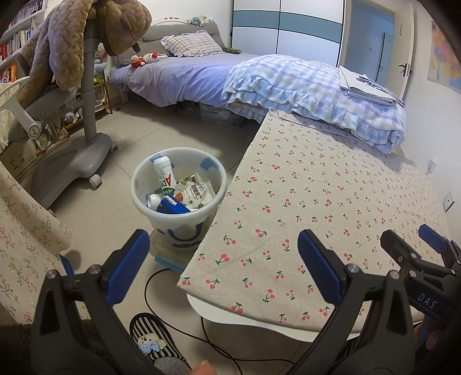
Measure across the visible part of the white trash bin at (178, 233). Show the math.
True size ~ 14.9 cm
Edges: (146, 216), (226, 183)
Size in pixels = sqrt((226 - 146)**2 + (216 - 183)**2) = 87 px
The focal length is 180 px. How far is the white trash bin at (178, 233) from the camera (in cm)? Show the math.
Distance from the camera = focal length * true size / size in pixels = 180 * 14.9 / 87 = 30.8 cm
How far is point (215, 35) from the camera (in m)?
1.755
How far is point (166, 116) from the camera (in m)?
1.197
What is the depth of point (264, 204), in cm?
27.9
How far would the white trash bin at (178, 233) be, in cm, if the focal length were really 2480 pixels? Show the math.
Distance from the camera = focal length * true size / size in pixels = 2480 * 14.9 / 87 = 424.7 cm
